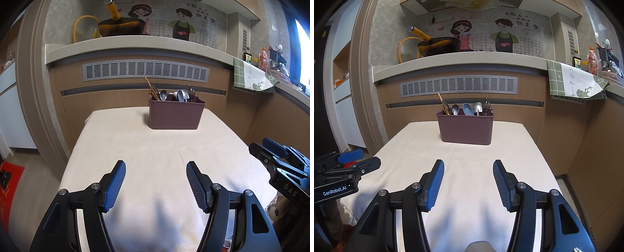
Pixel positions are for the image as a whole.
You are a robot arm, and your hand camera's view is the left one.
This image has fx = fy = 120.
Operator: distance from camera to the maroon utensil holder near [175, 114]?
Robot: It's 382 millimeters away.
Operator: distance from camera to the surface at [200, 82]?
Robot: It's 530 millimeters away.
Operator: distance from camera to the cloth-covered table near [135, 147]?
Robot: It's 328 millimeters away.
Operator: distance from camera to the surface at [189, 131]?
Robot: It's 413 millimeters away.
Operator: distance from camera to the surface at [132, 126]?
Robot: It's 419 millimeters away.
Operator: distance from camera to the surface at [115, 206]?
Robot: It's 182 millimeters away.
